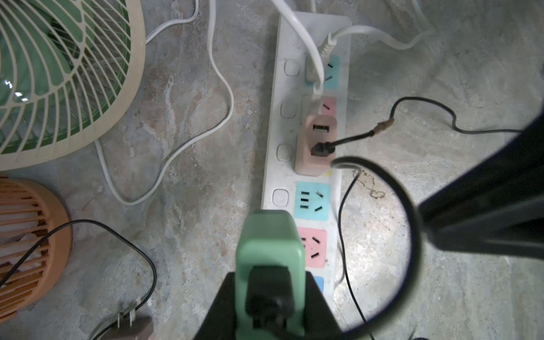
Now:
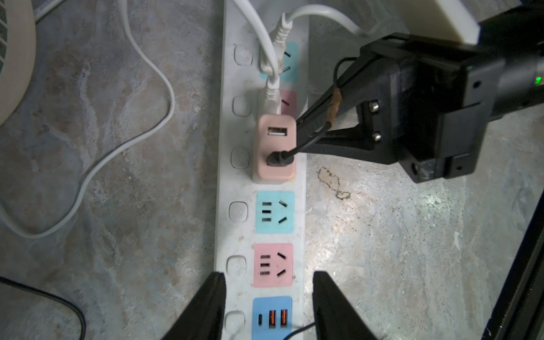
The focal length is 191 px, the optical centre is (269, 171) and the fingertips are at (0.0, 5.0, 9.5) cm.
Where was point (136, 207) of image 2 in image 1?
[199, 189]
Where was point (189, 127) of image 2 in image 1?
[243, 126]
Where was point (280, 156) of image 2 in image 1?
[324, 146]
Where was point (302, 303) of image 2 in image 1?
[332, 287]
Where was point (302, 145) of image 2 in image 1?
[343, 139]
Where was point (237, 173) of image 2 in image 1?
[281, 165]
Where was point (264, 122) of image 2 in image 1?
[310, 120]
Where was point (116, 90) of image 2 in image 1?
[190, 97]
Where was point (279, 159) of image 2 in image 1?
[323, 149]
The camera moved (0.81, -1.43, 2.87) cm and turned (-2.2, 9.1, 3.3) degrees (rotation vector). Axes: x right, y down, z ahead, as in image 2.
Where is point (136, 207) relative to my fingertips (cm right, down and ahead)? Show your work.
Match in image 1: (199, 189)
Lens distortion: small
With the camera's turn undone = (199, 189) rotated by (2.2, -9.1, -3.3) degrees = (164, 188)
Parallax in x = 164 - 136 = 28 px
Pixels from centre = 164 - 269 = -105 px
Depth = (focal length · move right - pixels from centre · move ahead) / parallax = (191 · 0.81 - (-105) · 2.87) / 28 = (154.71 - (-301.35)) / 28 = 456.06 / 28 = 16.3 cm
Right of the camera ≈ -11.3 cm
Down from the camera ≈ 2.9 cm
From the fingertips = (right, down, depth) - fingertips = (-11.3, 2.9, 16.3) - (0.0, 5.0, 9.5) = (-11.3, -2.1, 6.8) cm
Would closing now pinch that exact spot? no
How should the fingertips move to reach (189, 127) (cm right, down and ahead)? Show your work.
Match in image 1: (243, 126)
Lens distortion: small
With the camera's turn undone = (243, 126) rotated by (2.2, -9.1, -3.3) degrees = (208, 119)
Parallax in x = 208 - 189 = 19 px
Pixels from centre = 208 - 269 = -61 px
Depth = (focal length · move right - pixels from centre · move ahead) / parallax = (191 · 0.81 - (-61) · 2.87) / 19 = (154.71 - (-175.07)) / 19 = 329.78 / 19 = 17.4 cm
Right of the camera ≈ -7.2 cm
Down from the camera ≈ -3.8 cm
From the fingertips = (right, down, depth) - fingertips = (-7.2, -3.8, 17.4) - (0.0, 5.0, 9.5) = (-7.2, -8.8, 7.9) cm
Would closing now pinch that exact spot? no
